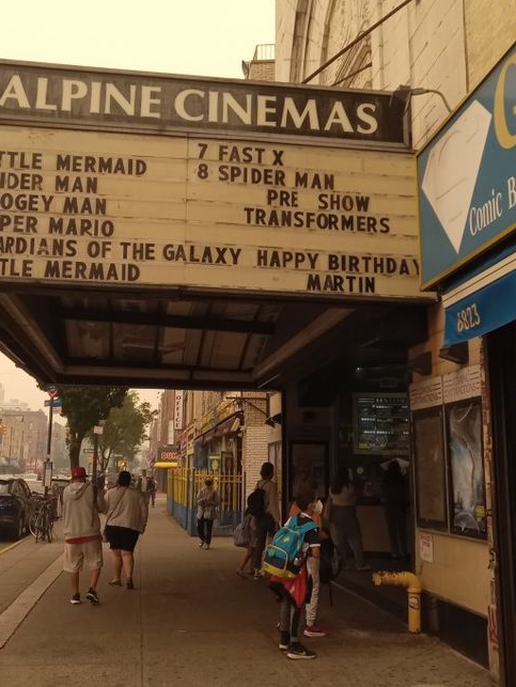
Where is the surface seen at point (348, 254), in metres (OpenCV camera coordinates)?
(0.86, -0.85, 6.99)

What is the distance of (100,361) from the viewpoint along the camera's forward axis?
44.7 feet

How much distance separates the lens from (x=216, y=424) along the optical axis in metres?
26.5

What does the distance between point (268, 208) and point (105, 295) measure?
1.74m

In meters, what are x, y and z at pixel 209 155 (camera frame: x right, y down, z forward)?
(-0.46, -1.78, 6.91)

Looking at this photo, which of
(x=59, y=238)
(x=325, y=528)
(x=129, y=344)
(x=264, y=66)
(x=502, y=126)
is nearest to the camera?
(x=502, y=126)

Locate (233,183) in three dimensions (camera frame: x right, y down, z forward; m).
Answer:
(-0.23, -1.51, 6.89)

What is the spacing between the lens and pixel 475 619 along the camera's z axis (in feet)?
21.1

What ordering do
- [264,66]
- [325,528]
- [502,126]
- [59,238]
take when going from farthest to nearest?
[264,66] > [325,528] > [59,238] > [502,126]

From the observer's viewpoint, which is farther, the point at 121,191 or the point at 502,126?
the point at 121,191

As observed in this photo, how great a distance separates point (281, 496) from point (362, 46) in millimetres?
8030

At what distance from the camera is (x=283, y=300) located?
22.7 ft

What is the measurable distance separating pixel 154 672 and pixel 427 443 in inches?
133

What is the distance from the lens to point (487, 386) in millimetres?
6061

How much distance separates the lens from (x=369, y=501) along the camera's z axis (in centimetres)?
1300

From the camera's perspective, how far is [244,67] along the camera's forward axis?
80.4 feet

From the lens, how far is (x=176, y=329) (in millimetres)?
11464

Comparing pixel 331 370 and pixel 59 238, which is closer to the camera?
pixel 59 238

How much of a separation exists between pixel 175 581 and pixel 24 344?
170 inches

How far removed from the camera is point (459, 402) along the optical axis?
6793 mm

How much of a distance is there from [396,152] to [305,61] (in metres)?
8.08

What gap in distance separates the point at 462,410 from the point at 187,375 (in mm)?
8564

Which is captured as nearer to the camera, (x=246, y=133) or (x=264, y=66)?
(x=246, y=133)
